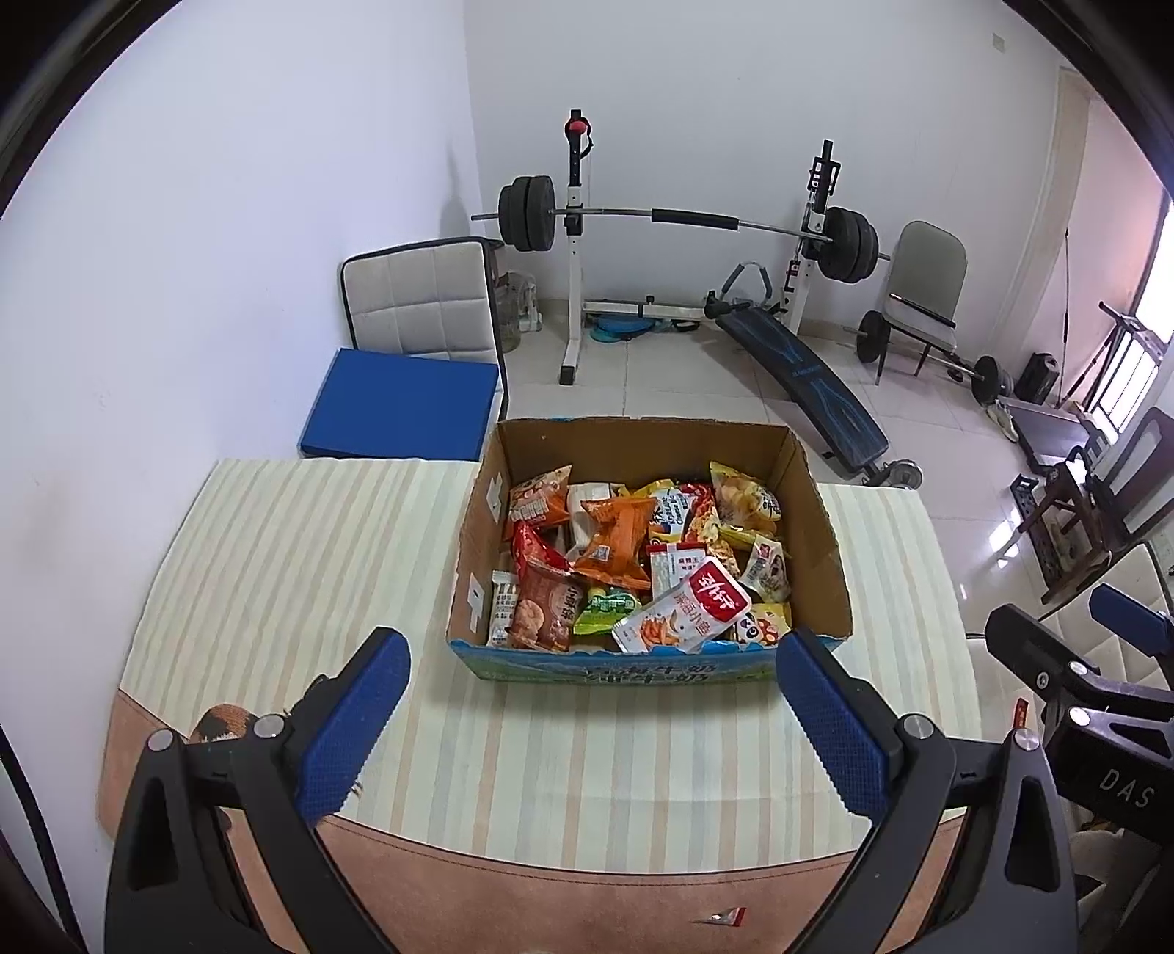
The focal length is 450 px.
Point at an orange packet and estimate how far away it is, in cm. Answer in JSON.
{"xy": [616, 540], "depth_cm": 45.8}
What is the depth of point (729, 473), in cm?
53.6
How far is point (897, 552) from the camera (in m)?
0.520
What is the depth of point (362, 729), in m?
0.083
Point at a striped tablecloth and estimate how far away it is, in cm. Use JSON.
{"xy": [293, 558], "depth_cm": 53.9}
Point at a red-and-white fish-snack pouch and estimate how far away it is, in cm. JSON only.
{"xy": [682, 606], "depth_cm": 44.1}
